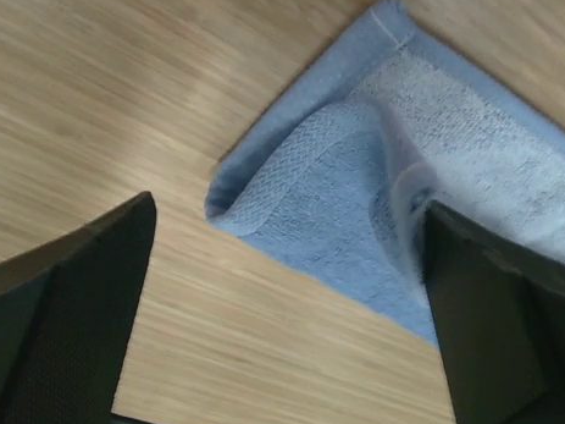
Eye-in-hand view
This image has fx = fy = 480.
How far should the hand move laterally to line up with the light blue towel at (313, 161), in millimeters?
Right 8 mm.

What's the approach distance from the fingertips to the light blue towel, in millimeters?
20 mm.

